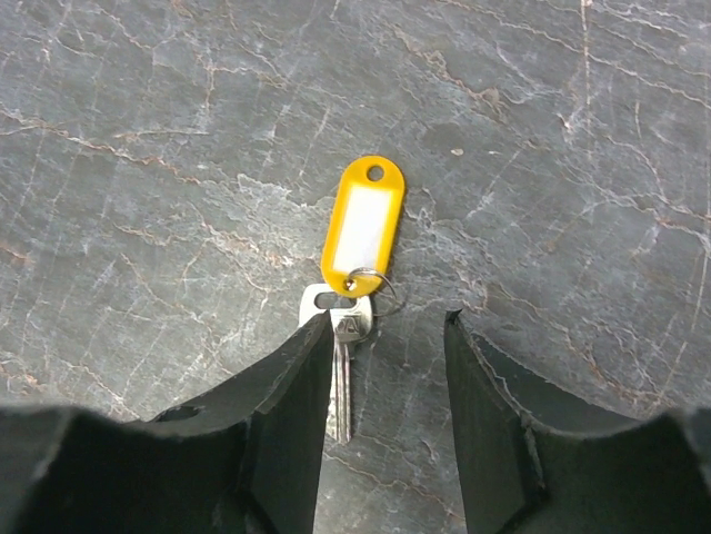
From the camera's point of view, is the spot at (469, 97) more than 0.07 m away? yes
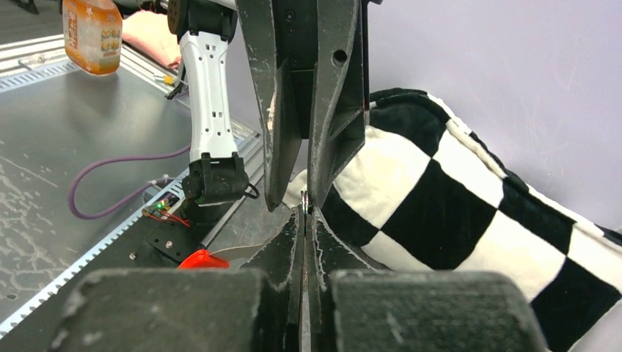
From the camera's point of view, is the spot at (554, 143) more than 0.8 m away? no
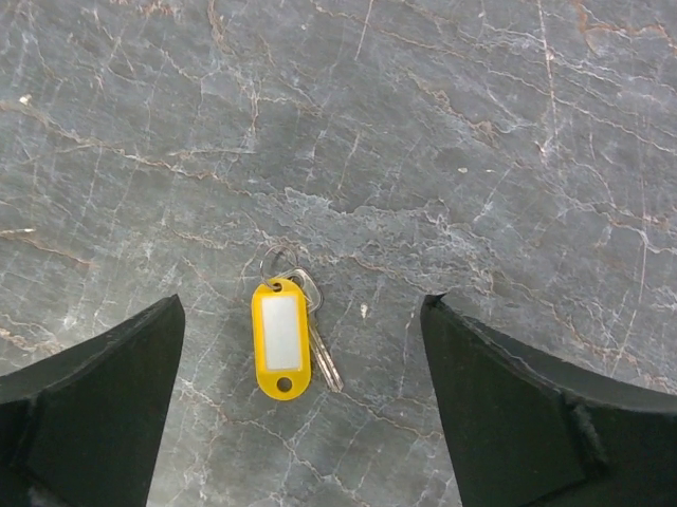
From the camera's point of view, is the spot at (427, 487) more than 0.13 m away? yes
